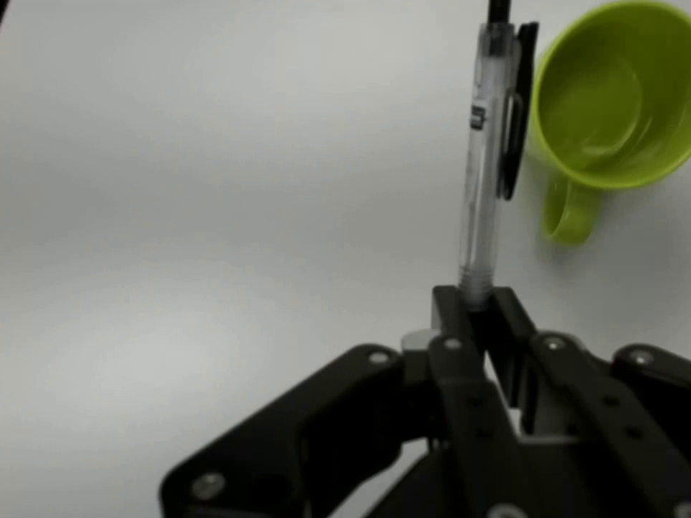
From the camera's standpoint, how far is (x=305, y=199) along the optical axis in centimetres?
37.0

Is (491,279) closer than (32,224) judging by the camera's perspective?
Yes

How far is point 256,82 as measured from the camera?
35.5 cm

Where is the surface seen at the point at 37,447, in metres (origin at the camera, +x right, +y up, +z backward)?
(-0.253, -0.156, -0.455)

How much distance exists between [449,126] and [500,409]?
0.905 ft

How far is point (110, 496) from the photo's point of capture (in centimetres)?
45.5

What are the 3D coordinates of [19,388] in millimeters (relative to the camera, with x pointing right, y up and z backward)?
(-261, -105, -444)

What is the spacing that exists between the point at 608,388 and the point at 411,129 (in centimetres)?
27.2

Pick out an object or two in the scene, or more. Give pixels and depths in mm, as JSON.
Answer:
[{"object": "cup", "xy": [674, 108], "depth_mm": 264}, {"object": "pen", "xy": [483, 165], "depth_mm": 154}]

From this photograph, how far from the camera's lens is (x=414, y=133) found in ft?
1.137

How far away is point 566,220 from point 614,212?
0.290 ft

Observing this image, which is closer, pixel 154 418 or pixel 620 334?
pixel 620 334

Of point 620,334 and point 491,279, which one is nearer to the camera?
point 491,279

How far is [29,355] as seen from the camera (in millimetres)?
436

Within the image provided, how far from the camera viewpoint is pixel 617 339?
0.354 meters

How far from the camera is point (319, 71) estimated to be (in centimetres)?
34.7

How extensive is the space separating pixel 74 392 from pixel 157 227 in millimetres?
159

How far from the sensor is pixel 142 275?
1.323 ft
